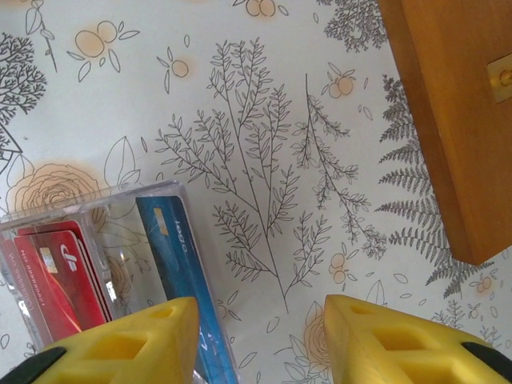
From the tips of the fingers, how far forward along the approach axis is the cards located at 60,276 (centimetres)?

Around 2.7cm

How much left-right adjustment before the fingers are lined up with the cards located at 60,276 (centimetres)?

Left 7.9cm

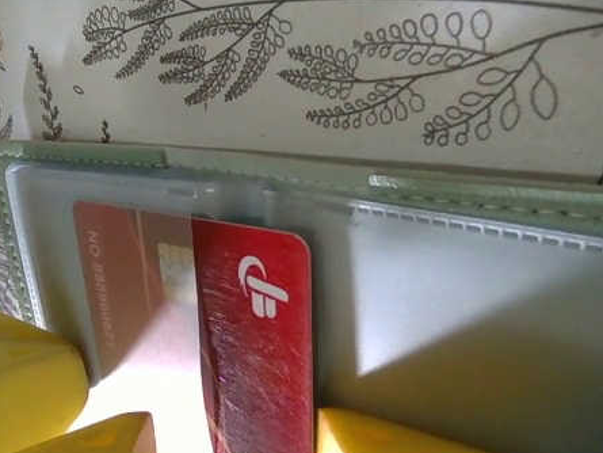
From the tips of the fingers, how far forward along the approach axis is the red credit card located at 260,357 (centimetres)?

Around 0.6cm

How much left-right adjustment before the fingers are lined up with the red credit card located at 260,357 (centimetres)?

Right 0.4cm

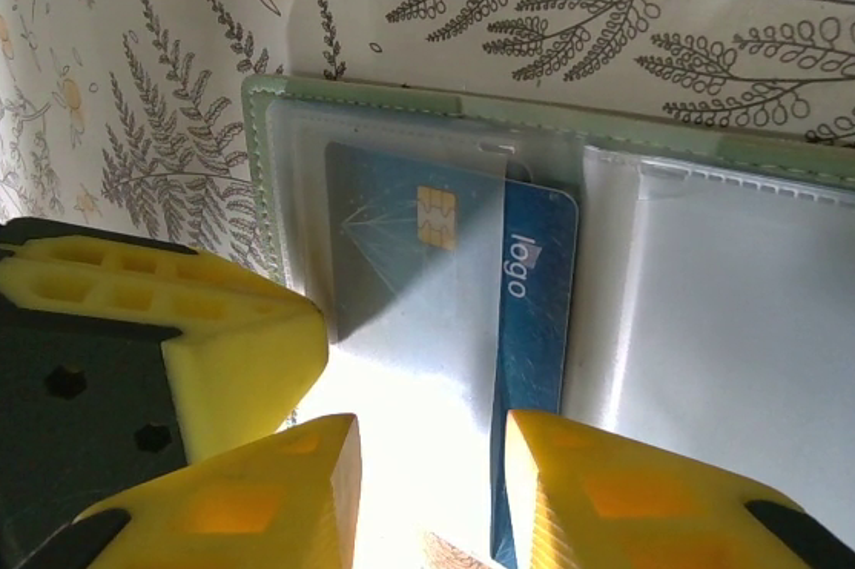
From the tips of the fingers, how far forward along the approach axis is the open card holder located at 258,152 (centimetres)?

Around 7.6cm

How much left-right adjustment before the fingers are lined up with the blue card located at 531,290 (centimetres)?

Right 1.8cm

